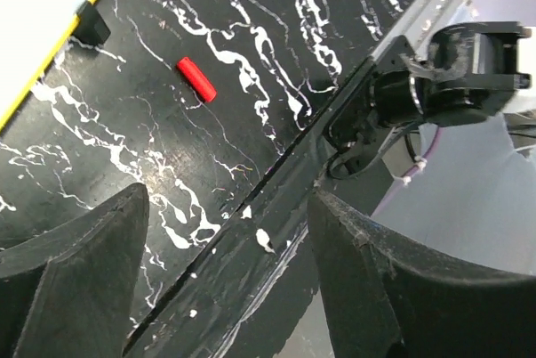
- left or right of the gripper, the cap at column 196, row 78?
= left
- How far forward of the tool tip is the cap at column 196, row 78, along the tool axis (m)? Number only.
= 0.172
